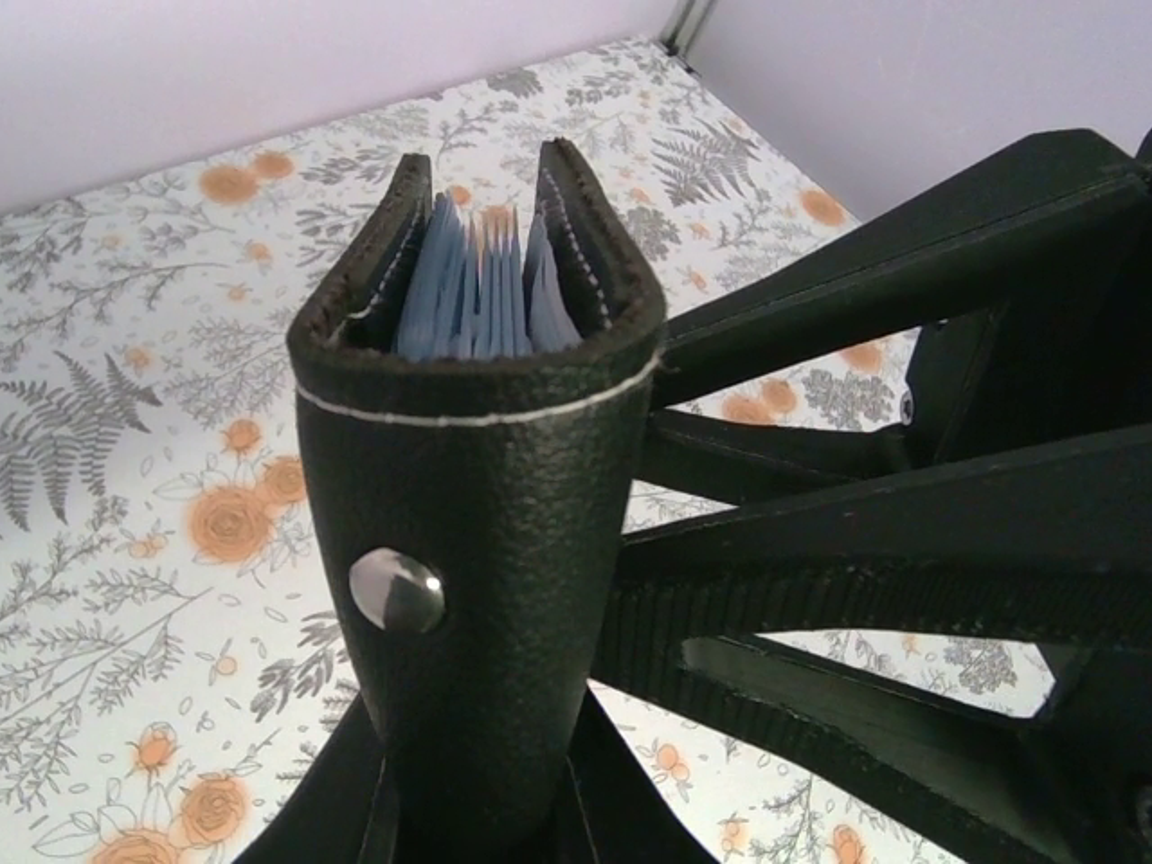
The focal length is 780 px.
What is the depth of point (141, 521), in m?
0.41
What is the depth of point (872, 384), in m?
0.61
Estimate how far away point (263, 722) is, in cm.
37.6
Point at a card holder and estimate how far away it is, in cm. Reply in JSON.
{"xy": [468, 445], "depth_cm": 4.7}
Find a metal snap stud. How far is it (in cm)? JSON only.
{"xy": [395, 585], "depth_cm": 5.2}
